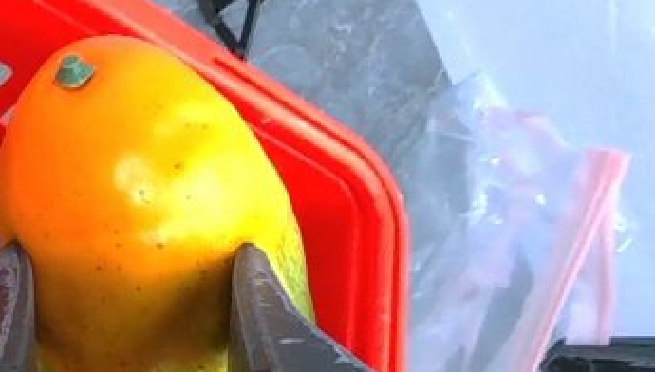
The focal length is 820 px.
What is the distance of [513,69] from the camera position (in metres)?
0.810

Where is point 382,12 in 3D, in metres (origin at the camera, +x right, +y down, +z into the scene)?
(0.046, -0.156, 0.760)

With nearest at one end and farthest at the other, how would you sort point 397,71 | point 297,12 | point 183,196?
point 183,196
point 297,12
point 397,71

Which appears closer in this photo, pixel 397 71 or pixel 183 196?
pixel 183 196

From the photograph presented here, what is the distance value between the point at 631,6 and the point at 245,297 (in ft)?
2.283

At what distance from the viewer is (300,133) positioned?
0.224 metres

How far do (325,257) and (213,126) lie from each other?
0.105m

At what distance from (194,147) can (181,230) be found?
0.014 m

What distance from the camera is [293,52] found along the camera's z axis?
64.4cm

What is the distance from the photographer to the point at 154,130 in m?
0.132

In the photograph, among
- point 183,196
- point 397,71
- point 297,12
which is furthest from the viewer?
point 397,71

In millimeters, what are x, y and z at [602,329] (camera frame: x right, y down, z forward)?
(103, 55, 346)

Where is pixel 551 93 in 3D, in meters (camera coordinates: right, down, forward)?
(0.195, -0.083, 0.793)

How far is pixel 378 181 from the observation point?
24.0 cm

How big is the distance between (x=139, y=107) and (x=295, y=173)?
0.104 meters

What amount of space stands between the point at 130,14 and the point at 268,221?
76mm

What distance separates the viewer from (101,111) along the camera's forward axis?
13.2 centimetres

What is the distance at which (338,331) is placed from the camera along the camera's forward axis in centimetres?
22.4

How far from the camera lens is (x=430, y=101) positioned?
2.498 ft

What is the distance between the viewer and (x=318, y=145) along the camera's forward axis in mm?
228

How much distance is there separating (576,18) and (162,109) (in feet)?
2.277

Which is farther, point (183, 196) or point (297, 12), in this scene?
point (297, 12)

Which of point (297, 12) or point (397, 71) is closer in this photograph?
point (297, 12)
